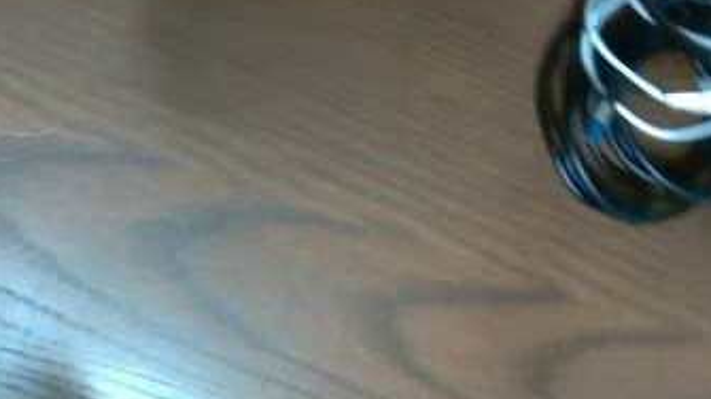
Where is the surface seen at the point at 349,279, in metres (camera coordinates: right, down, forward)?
(-0.004, 0.039, 0.336)

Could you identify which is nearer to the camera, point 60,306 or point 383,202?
point 60,306

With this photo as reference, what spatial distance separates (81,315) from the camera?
30.0cm

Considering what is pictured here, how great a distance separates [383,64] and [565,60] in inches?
3.60

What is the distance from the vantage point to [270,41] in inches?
12.44

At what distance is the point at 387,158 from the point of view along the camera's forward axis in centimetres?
33.6

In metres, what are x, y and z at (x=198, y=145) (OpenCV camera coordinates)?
(-0.072, -0.024, 0.310)

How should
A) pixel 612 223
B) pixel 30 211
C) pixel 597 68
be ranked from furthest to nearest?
pixel 612 223 → pixel 597 68 → pixel 30 211

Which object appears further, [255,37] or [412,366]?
[412,366]

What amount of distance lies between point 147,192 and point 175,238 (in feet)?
0.08

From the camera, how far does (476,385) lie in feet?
1.19

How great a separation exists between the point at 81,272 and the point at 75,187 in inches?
1.52

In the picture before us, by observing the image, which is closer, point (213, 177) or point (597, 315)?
point (213, 177)

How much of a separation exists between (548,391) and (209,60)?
243 millimetres

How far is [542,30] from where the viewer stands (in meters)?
0.35

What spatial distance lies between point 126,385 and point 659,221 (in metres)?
0.28

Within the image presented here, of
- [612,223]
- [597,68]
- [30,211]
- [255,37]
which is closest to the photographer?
[30,211]

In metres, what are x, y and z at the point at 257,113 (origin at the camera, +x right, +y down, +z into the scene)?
(-0.045, -0.039, 0.317)

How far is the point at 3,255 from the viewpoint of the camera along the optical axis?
0.947ft

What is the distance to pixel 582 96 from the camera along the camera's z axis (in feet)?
1.13

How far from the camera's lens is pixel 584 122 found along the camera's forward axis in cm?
34.8

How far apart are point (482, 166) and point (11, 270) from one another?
0.23 m

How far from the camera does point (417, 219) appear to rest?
343 millimetres
